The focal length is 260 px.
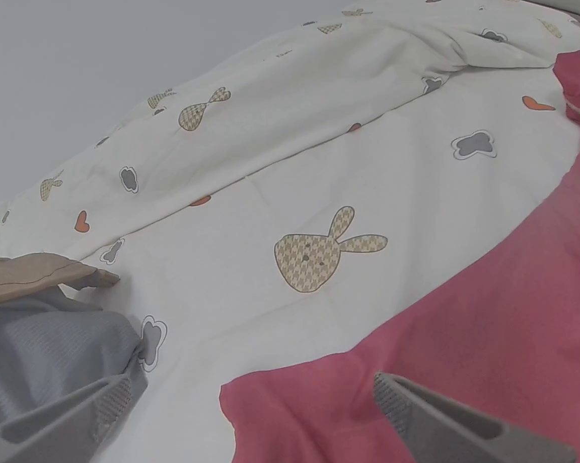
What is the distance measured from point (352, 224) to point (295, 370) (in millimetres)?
117

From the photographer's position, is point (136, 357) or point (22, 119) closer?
point (136, 357)

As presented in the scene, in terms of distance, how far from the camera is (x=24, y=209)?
420 millimetres

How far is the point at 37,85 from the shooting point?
0.45 m

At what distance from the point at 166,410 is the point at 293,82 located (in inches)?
14.27

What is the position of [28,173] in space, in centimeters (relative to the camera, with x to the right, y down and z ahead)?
(-78.7, -20.0, 55.3)

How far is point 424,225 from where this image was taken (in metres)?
0.18

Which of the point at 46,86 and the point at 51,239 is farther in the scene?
the point at 46,86

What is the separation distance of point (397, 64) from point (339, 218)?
0.25 metres

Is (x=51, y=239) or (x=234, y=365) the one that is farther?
(x=51, y=239)

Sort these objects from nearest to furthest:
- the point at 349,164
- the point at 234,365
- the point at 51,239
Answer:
the point at 234,365 < the point at 349,164 < the point at 51,239

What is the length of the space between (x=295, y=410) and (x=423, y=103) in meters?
0.35

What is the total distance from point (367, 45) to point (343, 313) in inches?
12.83

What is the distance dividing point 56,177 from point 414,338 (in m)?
0.69

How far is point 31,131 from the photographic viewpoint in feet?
1.65

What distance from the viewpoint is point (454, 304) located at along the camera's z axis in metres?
0.14

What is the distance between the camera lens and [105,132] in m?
0.62

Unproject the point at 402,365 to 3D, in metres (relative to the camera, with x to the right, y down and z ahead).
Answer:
(0.059, 0.066, 0.120)

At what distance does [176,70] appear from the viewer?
62.0 cm

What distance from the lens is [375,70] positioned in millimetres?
304

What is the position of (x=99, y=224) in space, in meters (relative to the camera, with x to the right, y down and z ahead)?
(-0.310, -0.015, 0.360)

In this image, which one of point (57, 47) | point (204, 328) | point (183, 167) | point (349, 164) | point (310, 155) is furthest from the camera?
point (57, 47)

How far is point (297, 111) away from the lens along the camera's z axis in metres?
0.31
